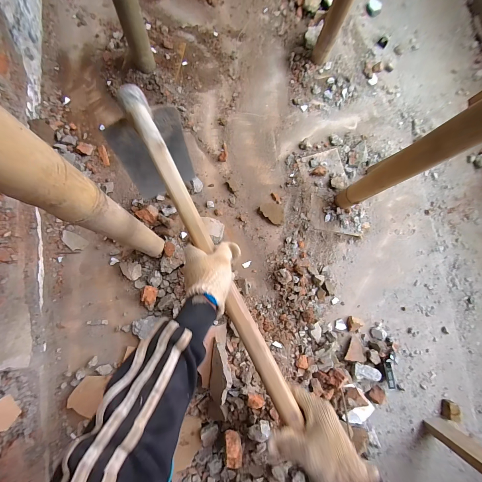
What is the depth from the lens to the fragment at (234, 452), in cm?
64.9
